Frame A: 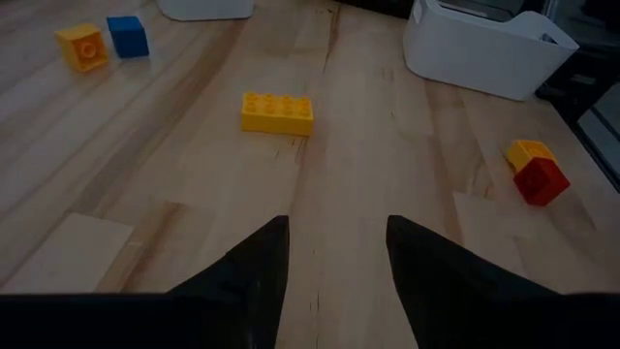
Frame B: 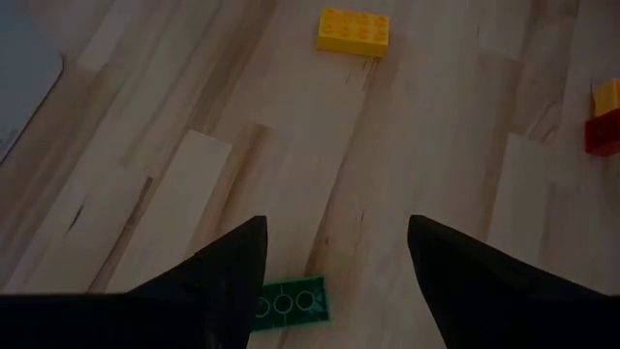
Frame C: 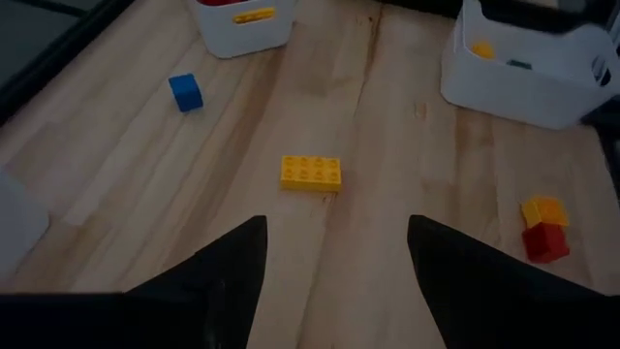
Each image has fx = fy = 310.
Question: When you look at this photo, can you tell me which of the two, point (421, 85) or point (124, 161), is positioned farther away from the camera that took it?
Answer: Point (421, 85).

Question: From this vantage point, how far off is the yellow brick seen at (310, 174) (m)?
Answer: 0.334 m.

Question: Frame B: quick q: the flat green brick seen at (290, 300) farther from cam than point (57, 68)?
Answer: No.

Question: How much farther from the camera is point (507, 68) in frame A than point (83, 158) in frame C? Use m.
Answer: 0.055 m.

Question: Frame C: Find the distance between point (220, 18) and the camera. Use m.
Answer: 0.387 m.

